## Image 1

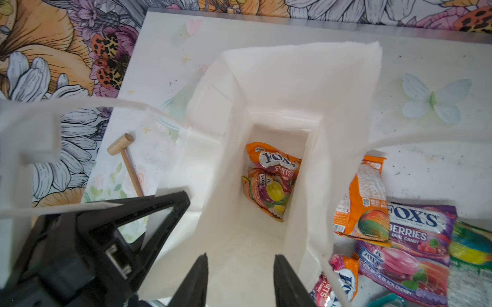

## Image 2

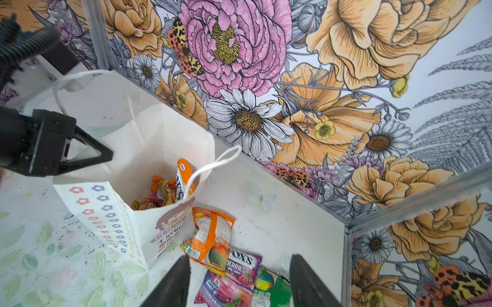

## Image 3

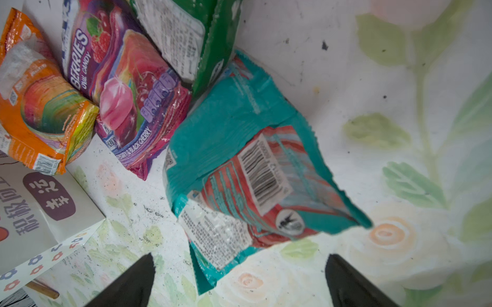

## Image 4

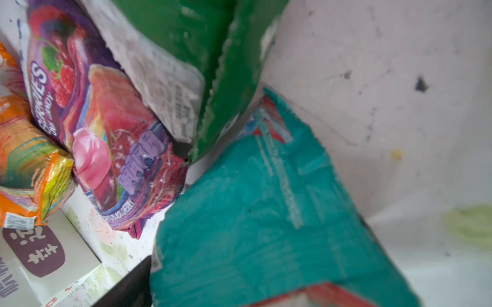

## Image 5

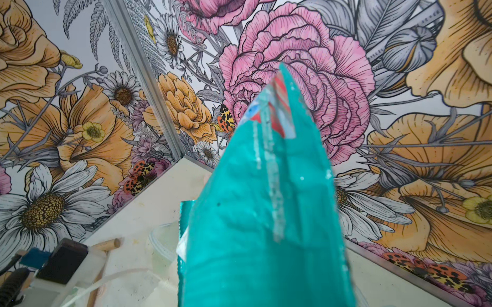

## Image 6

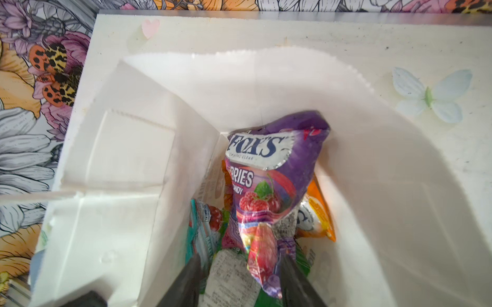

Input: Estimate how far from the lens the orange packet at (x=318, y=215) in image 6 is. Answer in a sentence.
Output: Along the camera's viewing axis, the orange packet at (x=318, y=215) in image 6 is 0.156 m out.
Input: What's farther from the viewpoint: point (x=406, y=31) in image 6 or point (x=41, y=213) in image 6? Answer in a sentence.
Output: From the camera's viewpoint, the farther of point (x=406, y=31) in image 6 and point (x=41, y=213) in image 6 is point (x=41, y=213) in image 6.
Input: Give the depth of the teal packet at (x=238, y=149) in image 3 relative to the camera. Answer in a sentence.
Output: The teal packet at (x=238, y=149) in image 3 appears at a camera distance of 0.097 m.
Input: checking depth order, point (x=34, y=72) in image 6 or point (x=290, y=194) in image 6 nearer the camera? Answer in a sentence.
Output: Checking point (x=34, y=72) in image 6 against point (x=290, y=194) in image 6, the one with less depth is point (x=290, y=194) in image 6.
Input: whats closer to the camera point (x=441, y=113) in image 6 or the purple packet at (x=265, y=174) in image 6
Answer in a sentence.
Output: Of the purple packet at (x=265, y=174) in image 6 and point (x=441, y=113) in image 6, the one nearer the lens is the purple packet at (x=265, y=174) in image 6.
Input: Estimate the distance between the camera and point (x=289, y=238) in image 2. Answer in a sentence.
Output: Looking through the camera, point (x=289, y=238) in image 2 is about 0.567 m away.
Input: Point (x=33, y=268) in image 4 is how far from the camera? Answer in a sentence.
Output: Point (x=33, y=268) in image 4 appears at a camera distance of 0.174 m.
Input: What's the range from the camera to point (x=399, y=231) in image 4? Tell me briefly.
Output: Point (x=399, y=231) in image 4 is at a depth of 0.087 m.
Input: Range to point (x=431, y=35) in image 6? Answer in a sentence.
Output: Point (x=431, y=35) in image 6 appears at a camera distance of 0.311 m.
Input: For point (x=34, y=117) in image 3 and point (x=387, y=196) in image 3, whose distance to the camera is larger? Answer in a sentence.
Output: Of point (x=34, y=117) in image 3 and point (x=387, y=196) in image 3, the camera is farther from point (x=34, y=117) in image 3.
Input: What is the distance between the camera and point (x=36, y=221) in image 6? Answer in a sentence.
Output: From where the picture was taken, point (x=36, y=221) in image 6 is about 0.468 m away.
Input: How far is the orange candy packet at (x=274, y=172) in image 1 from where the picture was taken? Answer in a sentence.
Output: Along the camera's viewing axis, the orange candy packet at (x=274, y=172) in image 1 is 0.285 m out.
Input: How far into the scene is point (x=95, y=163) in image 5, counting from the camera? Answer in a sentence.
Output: The image puts point (x=95, y=163) in image 5 at a depth of 0.568 m.
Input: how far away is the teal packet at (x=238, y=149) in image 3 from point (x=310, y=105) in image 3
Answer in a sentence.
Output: Going straight from point (x=310, y=105) in image 3 to the teal packet at (x=238, y=149) in image 3 covers 0.076 m.
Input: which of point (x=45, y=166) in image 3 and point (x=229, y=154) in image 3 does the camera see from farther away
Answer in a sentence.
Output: Comparing point (x=229, y=154) in image 3 and point (x=45, y=166) in image 3, the more distant object is point (x=45, y=166) in image 3.
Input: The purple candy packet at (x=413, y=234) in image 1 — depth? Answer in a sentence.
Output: The purple candy packet at (x=413, y=234) in image 1 has a depth from the camera of 0.293 m.
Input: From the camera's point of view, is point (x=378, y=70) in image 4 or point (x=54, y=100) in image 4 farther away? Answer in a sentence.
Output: Between point (x=54, y=100) in image 4 and point (x=378, y=70) in image 4, the more distant from the lens is point (x=54, y=100) in image 4.
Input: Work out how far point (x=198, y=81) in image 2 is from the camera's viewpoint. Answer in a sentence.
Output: Looking through the camera, point (x=198, y=81) in image 2 is about 0.634 m away.
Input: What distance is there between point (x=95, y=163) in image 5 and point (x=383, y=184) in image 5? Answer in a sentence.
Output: Measured in 3D, the distance from point (x=95, y=163) in image 5 to point (x=383, y=184) in image 5 is 0.802 m.
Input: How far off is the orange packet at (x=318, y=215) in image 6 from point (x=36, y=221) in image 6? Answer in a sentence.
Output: Point (x=36, y=221) in image 6 and the orange packet at (x=318, y=215) in image 6 sit about 0.740 m from each other.
